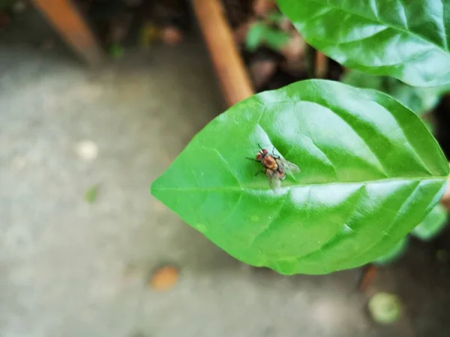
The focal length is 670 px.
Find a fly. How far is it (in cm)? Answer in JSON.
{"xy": [274, 168], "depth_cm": 13.9}
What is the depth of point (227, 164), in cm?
14.2
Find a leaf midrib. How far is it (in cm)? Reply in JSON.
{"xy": [298, 185], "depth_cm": 14.2}
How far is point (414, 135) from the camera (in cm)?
13.9
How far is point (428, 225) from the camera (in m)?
0.207
